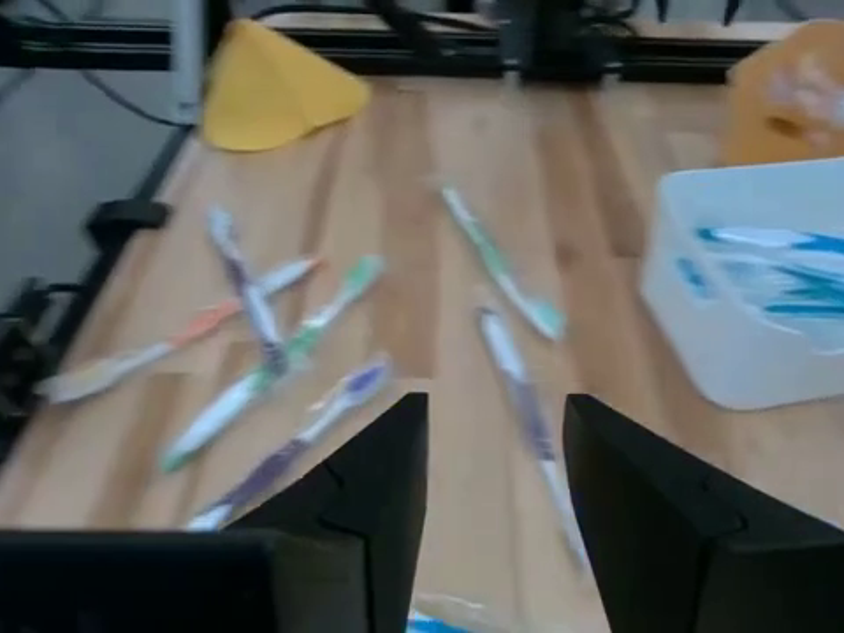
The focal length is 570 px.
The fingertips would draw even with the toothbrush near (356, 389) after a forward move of 211 mm.
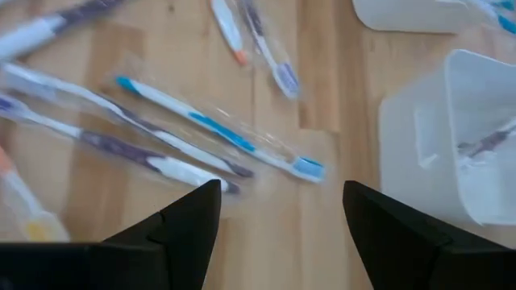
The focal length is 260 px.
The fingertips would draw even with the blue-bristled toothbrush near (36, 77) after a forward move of 88 mm.
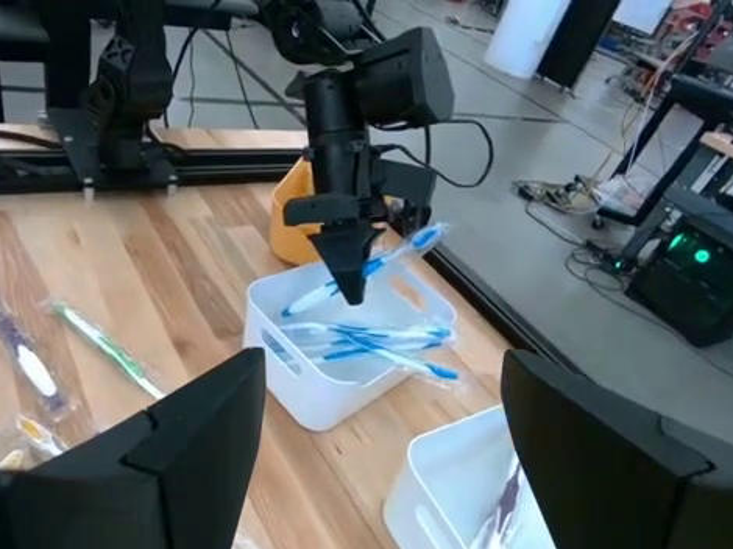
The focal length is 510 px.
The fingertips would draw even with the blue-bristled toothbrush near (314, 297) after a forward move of 398 mm.
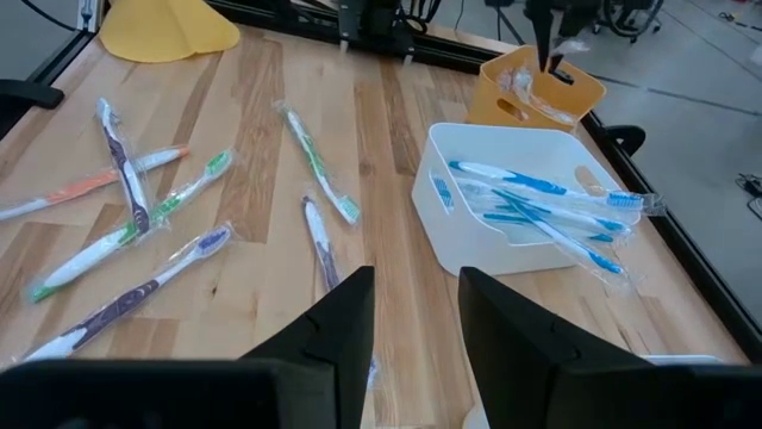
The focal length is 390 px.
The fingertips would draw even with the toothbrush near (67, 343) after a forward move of 102 mm.
